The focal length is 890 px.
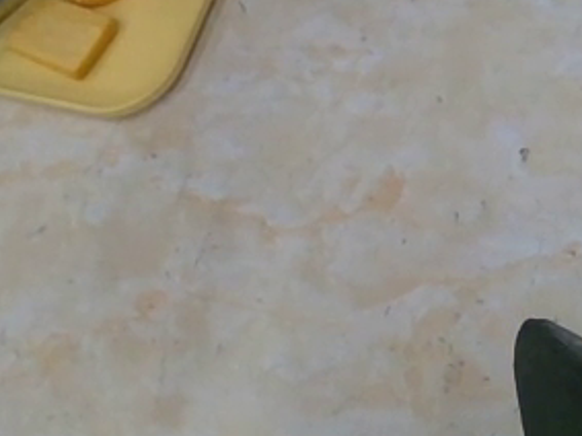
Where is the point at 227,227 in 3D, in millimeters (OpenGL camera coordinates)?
(-28, -4, -388)

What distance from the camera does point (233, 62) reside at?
16.53 inches

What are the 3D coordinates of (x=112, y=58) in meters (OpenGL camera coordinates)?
(-0.089, 0.079, -0.440)

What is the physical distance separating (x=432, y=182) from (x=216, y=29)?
0.137 metres

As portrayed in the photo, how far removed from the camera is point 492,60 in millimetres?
379

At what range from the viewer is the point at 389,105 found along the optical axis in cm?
38.6

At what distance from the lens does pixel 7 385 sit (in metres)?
0.392

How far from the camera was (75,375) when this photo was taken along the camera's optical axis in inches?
15.08

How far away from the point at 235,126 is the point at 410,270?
0.356ft

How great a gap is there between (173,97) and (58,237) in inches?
3.36

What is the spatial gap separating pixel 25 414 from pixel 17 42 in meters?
0.191

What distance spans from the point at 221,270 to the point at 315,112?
0.269 ft

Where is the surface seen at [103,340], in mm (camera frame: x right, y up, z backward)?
(-82, -53, -385)

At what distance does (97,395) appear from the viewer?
37.6 cm

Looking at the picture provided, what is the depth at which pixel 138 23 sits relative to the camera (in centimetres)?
44.3

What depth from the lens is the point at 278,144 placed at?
0.395 meters

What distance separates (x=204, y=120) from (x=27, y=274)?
0.109m

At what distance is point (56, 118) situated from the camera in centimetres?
44.1
